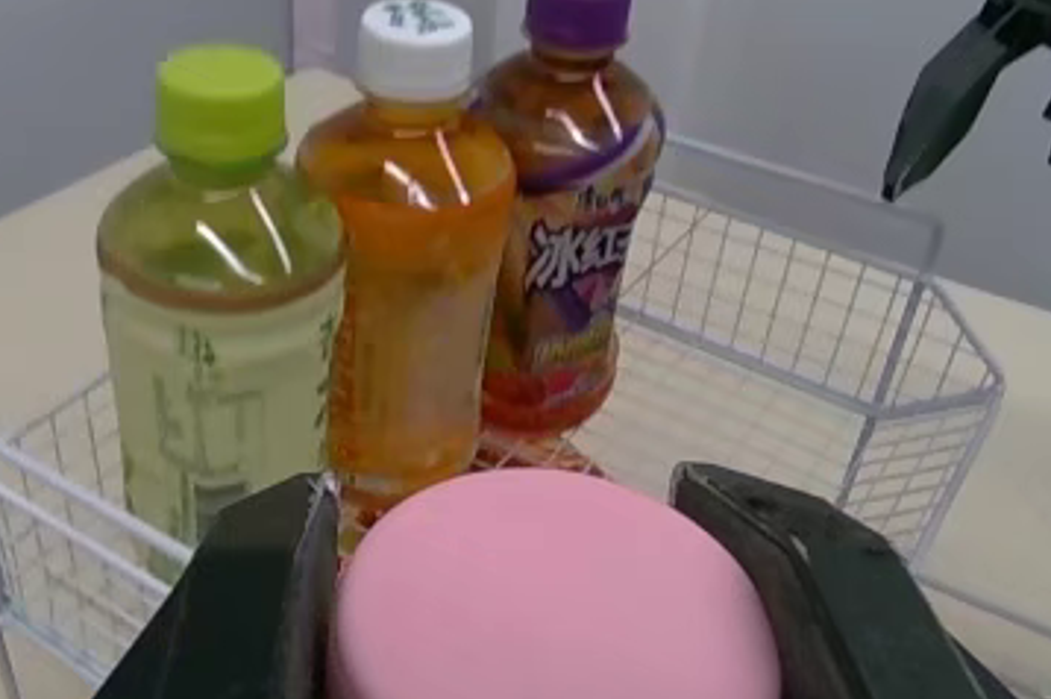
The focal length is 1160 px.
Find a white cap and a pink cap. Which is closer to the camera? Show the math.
White cap: at (412, 36), depth ≈ 26.9 cm
Pink cap: at (556, 671), depth ≈ 7.5 cm
Comparison: 7.5 < 26.9
Closer: pink cap
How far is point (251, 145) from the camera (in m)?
0.252
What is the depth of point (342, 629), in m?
0.078
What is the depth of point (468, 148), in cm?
29.0
